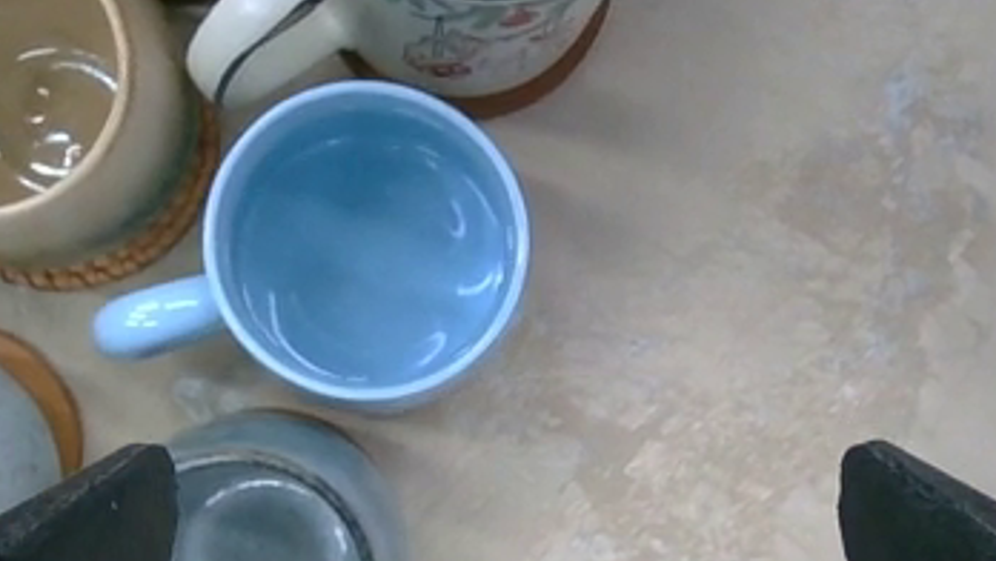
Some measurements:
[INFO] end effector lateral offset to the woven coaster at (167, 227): left: 0.115 m
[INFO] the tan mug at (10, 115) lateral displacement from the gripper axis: left: 0.166 m
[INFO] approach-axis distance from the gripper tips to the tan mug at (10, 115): 0.211 m
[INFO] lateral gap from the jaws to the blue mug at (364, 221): left: 0.051 m
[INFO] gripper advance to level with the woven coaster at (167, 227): 0.185 m
